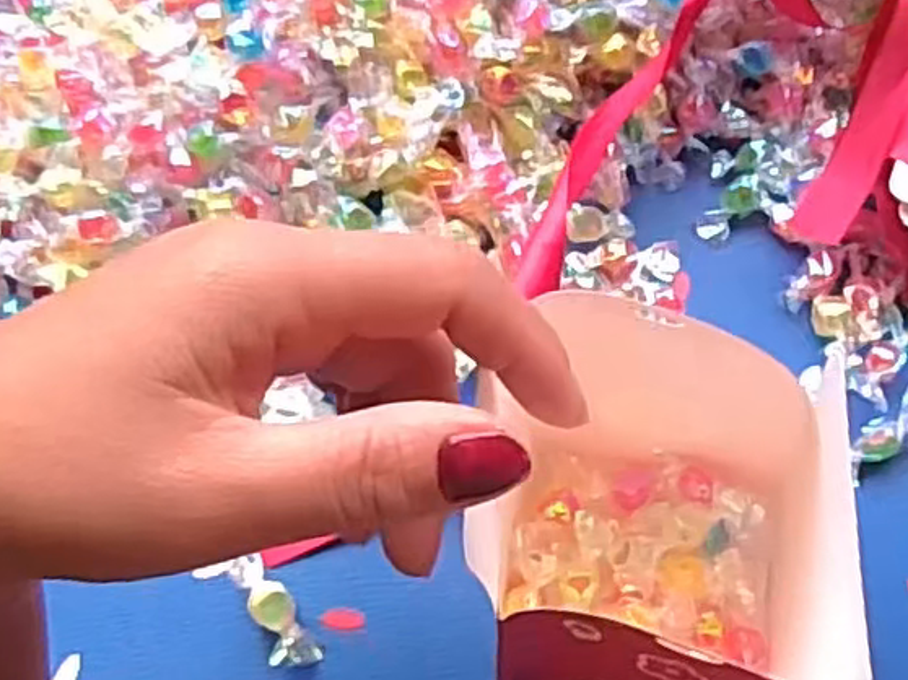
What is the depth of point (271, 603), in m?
0.31
